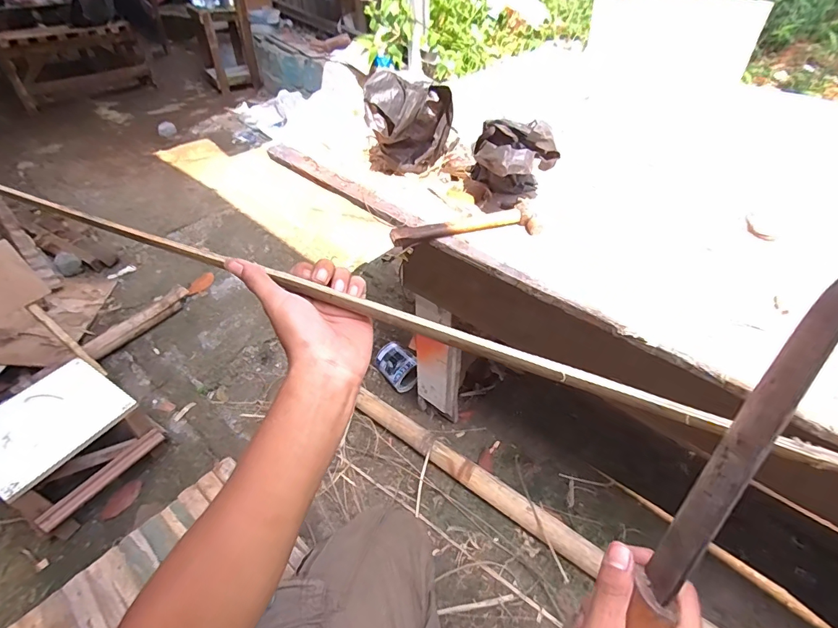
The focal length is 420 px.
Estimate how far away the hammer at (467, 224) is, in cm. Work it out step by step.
Edge pixels: (389, 233), (536, 217)
Physical span across the line of sight ≈ 24.0 cm
Span in pixels = sqrt((536 - 389)^2 + (233 - 217)^2) = 148 px
Distance = focal length * physical span / span in pixels = 420 * 24.0 / 148 = 68.1 cm
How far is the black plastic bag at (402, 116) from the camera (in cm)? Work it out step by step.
Edge pixels: (393, 70), (393, 174)
Physical span across the line of sight ≈ 18.9 cm
Span in pixels = 174 - 70 = 104 px
Distance = focal length * physical span / span in pixels = 420 * 18.9 / 104 = 76.3 cm
